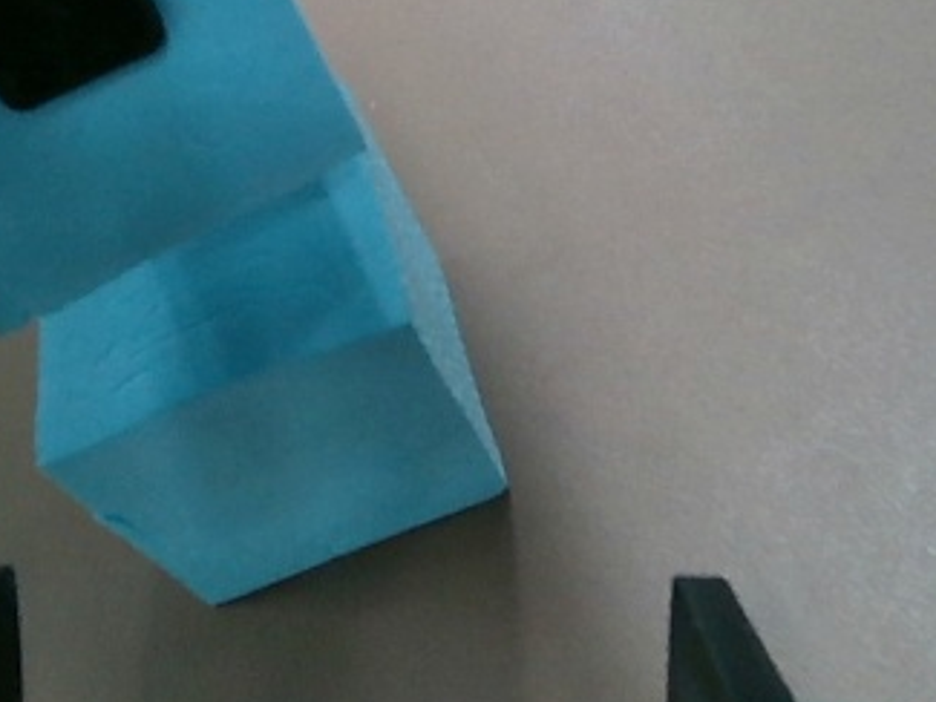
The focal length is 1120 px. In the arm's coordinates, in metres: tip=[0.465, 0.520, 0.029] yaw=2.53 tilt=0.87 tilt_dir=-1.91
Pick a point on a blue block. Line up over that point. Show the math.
Blue block: at (257, 404)
Going straight down, the gripper lands at: (435, 681)
Gap right in the image ≈ -0.013 m
Gap up in the image ≈ 0.030 m
Image right, in the arm's axes = (cos(yaw), sin(yaw)) = (cos(2.53), sin(2.53)) = (-0.819, 0.574)
Image up, in the arm's axes = (-sin(yaw), cos(yaw)) = (-0.574, -0.819)
Move = gap right × image right + gap up × image up = -0.013 × (-0.819, 0.574) + 0.030 × (-0.574, -0.819) = (-0.007, -0.032) m
Goal = tip + move = (0.465, 0.520) + (-0.007, -0.032) = (0.458, 0.488) m
Distance to move = √((-0.007)² + (-0.032)²) = 0.033 m
Already lined up (within 0.02 m)? 0.033 ≥ 0.02, so no
